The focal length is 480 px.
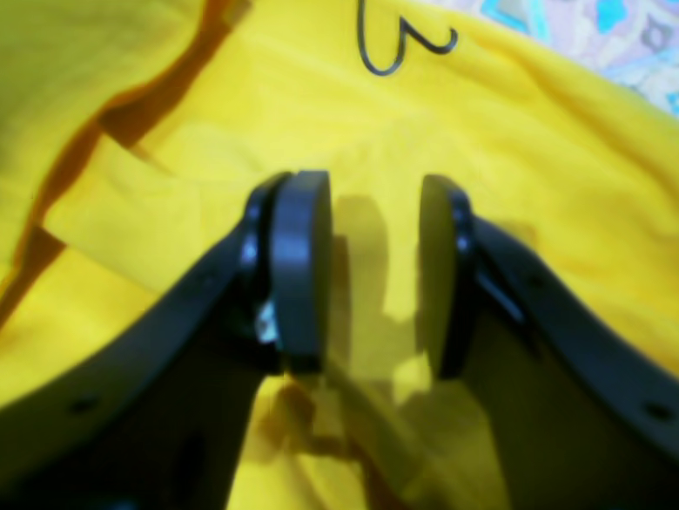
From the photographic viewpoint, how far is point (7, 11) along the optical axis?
15.9 centimetres

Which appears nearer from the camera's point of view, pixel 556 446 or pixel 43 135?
pixel 556 446

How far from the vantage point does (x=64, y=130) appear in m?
0.14

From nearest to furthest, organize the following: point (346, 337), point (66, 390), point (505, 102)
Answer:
point (66, 390) → point (346, 337) → point (505, 102)

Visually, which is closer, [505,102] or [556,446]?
[556,446]

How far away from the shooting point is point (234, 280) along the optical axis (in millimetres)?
86

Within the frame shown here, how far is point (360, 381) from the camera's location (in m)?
0.14

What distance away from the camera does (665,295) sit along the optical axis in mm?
163

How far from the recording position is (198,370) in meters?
0.07

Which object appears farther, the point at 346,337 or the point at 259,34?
the point at 259,34

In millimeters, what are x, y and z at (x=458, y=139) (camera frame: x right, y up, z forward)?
(45, 43, 175)

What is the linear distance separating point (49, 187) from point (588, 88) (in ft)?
0.60

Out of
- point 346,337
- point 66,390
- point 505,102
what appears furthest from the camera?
point 505,102

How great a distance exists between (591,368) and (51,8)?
7.51 inches

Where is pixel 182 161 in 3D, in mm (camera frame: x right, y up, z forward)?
(-50, 30, 156)

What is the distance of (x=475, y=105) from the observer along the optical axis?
17.5cm

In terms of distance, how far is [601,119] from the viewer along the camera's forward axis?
0.541 ft

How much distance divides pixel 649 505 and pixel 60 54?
0.18 m

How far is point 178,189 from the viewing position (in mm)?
147

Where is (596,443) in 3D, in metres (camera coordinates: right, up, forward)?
(0.032, -0.023, 0.057)

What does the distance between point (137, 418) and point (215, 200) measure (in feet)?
0.30

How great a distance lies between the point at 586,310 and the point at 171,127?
14.0 centimetres
